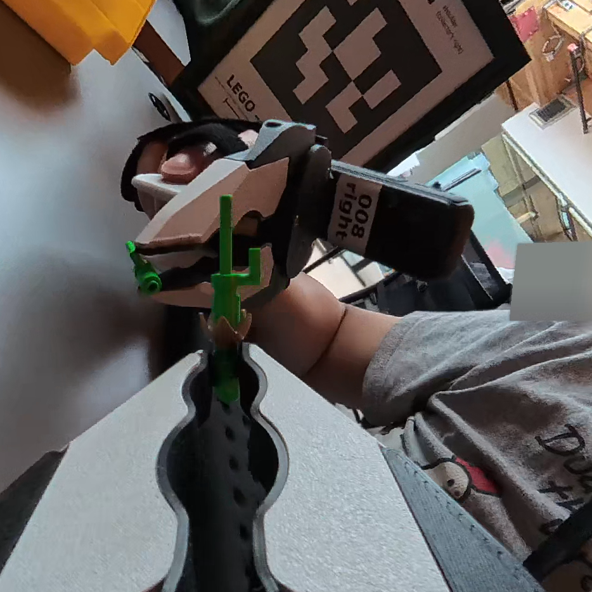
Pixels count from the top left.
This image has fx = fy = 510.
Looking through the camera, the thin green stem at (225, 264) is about 5.4 inches away.
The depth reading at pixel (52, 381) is 9.0 inches.
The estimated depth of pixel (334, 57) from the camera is 25.3 inches.
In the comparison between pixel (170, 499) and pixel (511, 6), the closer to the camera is pixel (170, 499).
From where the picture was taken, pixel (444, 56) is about 24.8 inches away.
